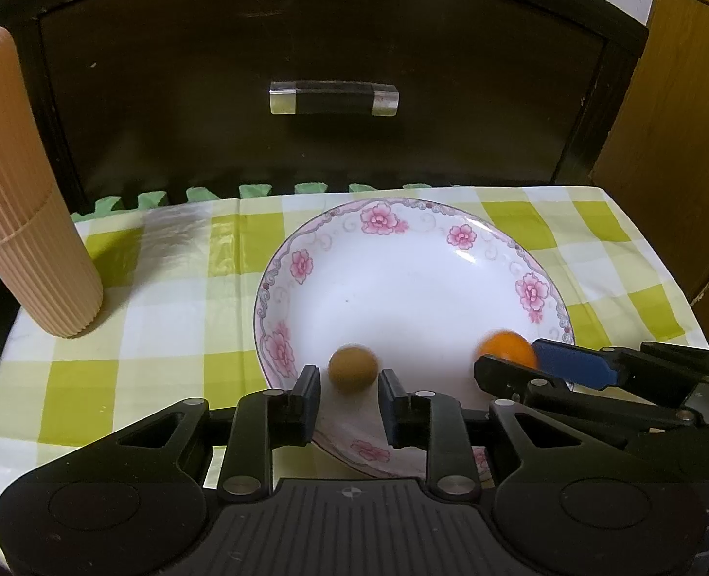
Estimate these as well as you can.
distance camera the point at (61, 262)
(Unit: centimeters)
14.9
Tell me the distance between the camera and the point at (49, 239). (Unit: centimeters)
13.5
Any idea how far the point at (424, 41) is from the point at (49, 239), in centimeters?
26.4
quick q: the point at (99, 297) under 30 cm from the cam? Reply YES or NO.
YES.
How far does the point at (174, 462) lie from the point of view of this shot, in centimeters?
6.2
